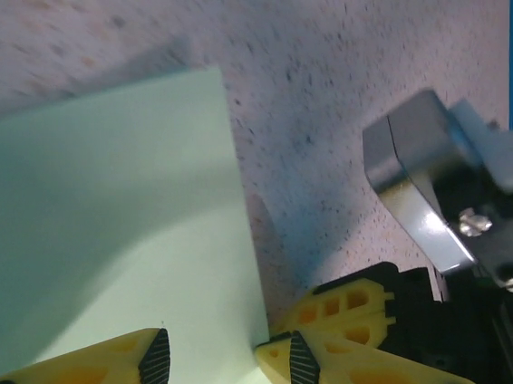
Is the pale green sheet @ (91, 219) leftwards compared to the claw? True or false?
True
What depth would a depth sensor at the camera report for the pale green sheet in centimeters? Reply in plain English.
That's 10.7 cm.
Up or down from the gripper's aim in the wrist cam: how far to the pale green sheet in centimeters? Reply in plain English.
The pale green sheet is 2.3 cm up.
